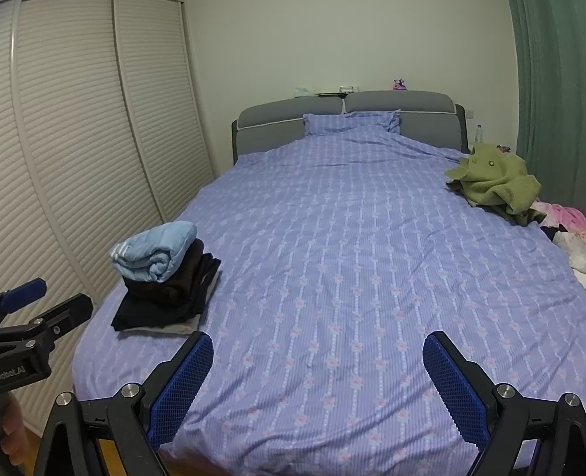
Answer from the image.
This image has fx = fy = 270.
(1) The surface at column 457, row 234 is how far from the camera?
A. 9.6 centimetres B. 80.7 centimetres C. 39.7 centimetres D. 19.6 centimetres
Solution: B
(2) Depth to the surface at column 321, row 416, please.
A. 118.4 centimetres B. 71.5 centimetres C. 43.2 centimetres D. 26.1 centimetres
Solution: C
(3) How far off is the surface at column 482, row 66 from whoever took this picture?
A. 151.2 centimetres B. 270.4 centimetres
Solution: A
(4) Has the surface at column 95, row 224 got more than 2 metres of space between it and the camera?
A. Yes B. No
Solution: B
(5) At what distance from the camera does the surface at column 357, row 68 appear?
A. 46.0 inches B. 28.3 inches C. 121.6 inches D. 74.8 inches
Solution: D
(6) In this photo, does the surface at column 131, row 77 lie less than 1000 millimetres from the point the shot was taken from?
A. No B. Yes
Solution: A
